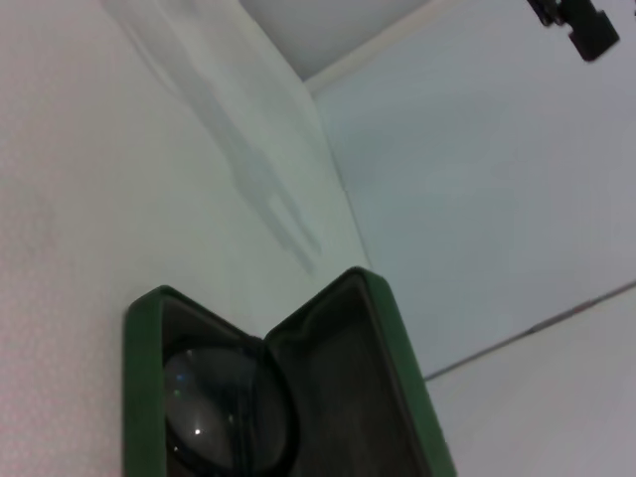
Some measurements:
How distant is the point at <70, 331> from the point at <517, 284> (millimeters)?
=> 372 mm
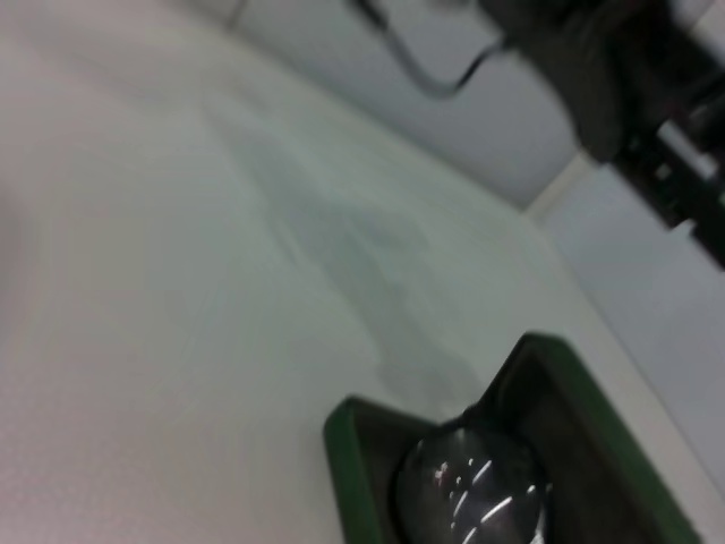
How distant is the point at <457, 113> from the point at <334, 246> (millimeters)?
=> 356 mm
